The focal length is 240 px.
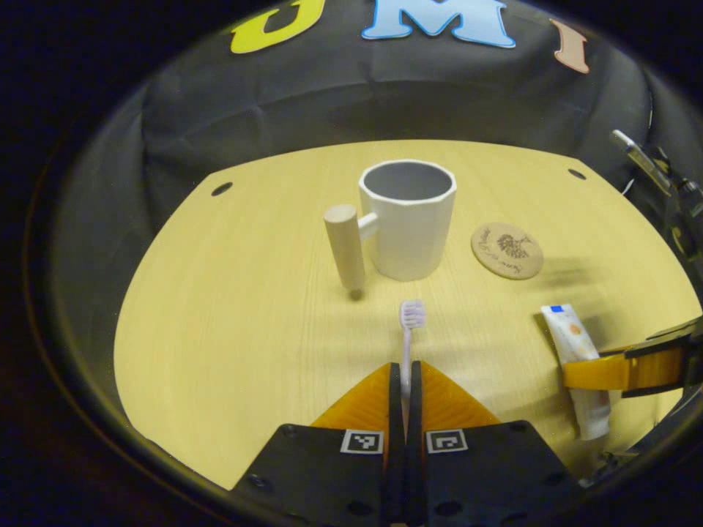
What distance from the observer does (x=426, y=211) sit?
16.2cm

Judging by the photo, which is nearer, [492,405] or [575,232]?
[492,405]

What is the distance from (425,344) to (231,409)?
0.211 meters

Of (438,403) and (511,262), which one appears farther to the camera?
(511,262)

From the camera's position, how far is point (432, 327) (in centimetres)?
19.7

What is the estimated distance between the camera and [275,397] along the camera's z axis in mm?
176

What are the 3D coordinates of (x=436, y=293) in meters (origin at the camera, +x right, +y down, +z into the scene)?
(0.083, 0.035, 0.220)

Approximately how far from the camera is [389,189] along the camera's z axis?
222 mm

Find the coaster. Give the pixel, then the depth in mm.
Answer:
(507,250), 234 mm

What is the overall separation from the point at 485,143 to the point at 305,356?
0.676m

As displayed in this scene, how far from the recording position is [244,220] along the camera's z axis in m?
0.371

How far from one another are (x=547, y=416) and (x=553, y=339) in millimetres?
89

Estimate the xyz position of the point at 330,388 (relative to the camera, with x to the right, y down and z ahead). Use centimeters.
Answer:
(-2.3, 12.0, 17.6)

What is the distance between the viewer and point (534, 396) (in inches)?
4.95

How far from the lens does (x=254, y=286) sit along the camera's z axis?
0.268 metres

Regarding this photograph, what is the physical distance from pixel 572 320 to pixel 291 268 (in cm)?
31.6

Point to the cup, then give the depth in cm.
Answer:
(407,218), 16.7 cm

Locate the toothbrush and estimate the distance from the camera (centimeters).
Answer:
(410, 322), 16.3 centimeters

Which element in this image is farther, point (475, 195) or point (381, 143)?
point (381, 143)

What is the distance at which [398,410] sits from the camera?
0.085 meters
